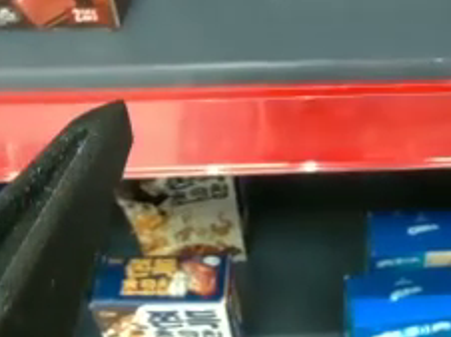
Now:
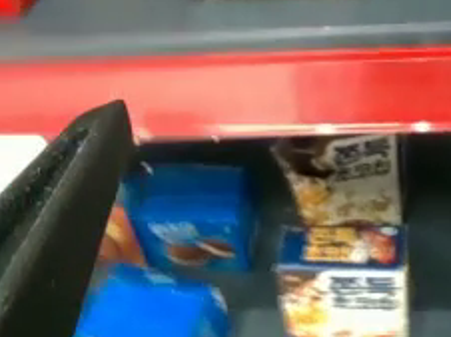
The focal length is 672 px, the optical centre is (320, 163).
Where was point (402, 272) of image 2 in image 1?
[222, 303]
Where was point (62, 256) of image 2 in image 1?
on the gripper
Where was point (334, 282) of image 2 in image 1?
[152, 316]
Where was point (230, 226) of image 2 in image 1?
hidden
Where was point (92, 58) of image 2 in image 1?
out of view
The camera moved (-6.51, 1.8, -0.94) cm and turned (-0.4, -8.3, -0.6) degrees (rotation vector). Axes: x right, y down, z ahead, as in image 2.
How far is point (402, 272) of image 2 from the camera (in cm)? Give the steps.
Same point in image 1: (222, 303)
Lens distortion: small
Corrected for the turn = (222, 303) rotated by (0.4, 8.3, 0.6) degrees = (319, 296)
Parallax in x = 319 - 402 = -83 px
Pixels from centre = 319 - 320 = -1 px
Depth = (focal length * move right - pixels from centre * move ahead) / parallax = (672 * (-6.51) - (-1) * (-0.94)) / (-83) = (-4374.72 - 0.94) / (-83) = -4375.66 / (-83) = 52.7 cm
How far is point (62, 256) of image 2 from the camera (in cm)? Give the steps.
Same point in image 1: it moves with the camera, so can't triangulate
Depth by eye: about 9.9 cm
